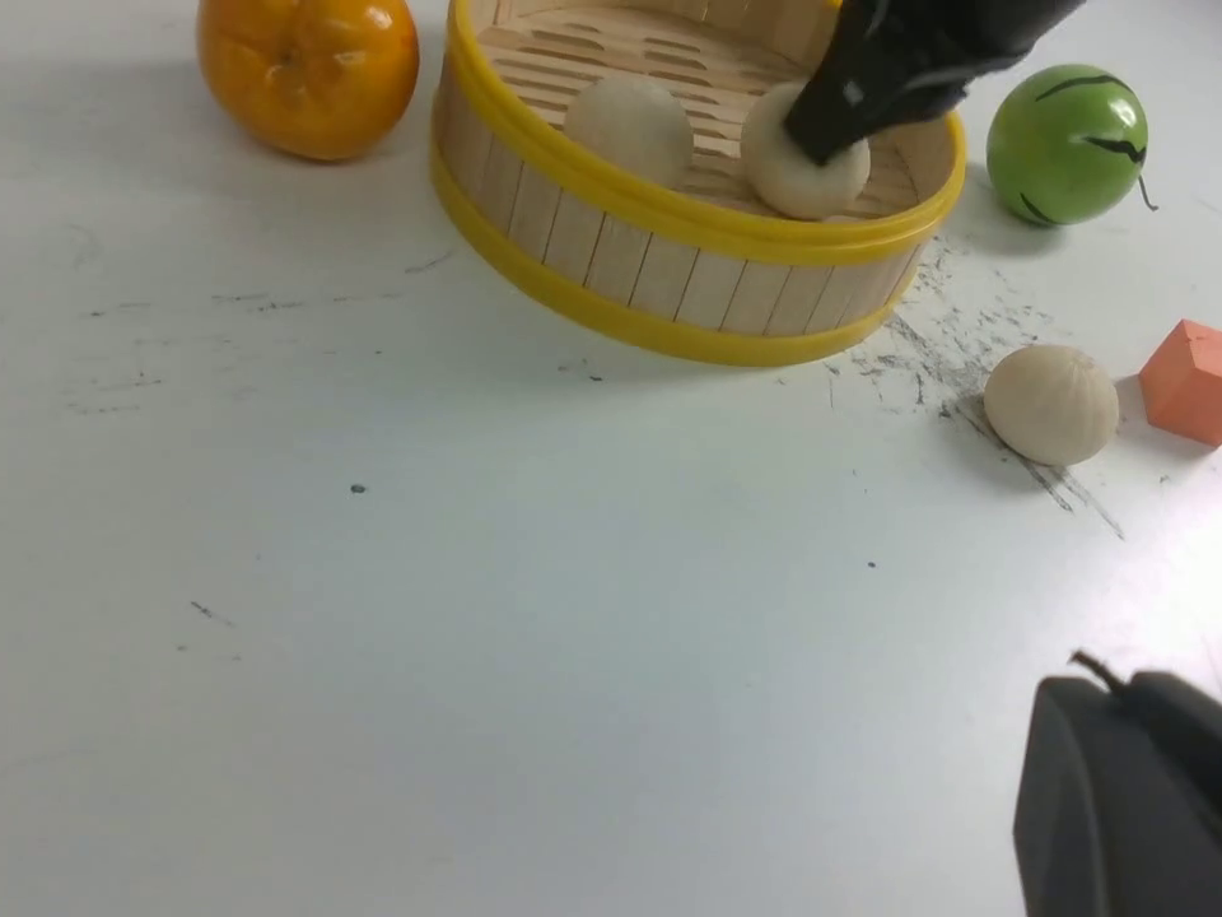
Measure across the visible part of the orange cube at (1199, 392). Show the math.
Actual span ≈ 4.8 cm
Edges: (1186, 435), (1220, 331)
Span in pixels = √((1220 − 1186)² + (435 − 331)²) = 109 px
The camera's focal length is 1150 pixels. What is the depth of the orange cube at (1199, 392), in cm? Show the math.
Distance = focal length × actual span / span in pixels = 1150 × 4.8 / 109 = 50.6 cm
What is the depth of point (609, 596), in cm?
36.8
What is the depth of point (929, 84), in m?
0.417
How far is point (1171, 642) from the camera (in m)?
0.427
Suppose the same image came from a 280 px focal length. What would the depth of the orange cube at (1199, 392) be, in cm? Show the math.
Distance = focal length × actual span / span in pixels = 280 × 4.8 / 109 = 12.3 cm
